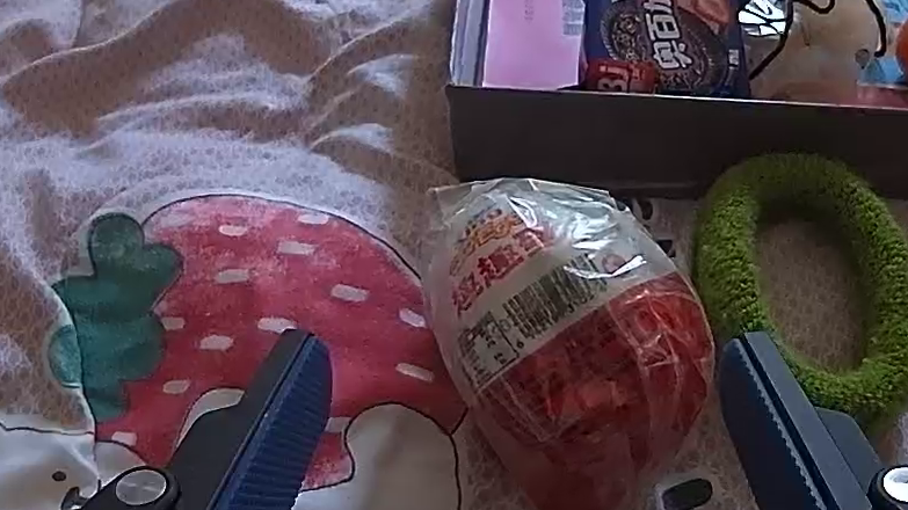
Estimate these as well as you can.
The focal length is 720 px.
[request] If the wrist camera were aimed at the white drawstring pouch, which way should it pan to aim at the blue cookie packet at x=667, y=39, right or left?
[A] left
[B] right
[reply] A
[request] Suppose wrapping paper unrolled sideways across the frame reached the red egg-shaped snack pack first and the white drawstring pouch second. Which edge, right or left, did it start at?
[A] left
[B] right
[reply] A
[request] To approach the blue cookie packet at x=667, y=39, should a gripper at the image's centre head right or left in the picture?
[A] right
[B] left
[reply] A
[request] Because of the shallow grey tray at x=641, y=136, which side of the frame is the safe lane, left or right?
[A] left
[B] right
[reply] A
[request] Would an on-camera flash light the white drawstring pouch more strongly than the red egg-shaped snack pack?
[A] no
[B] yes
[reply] A
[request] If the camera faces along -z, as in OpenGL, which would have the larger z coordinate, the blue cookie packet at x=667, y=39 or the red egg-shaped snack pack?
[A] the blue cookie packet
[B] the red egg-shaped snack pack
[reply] B
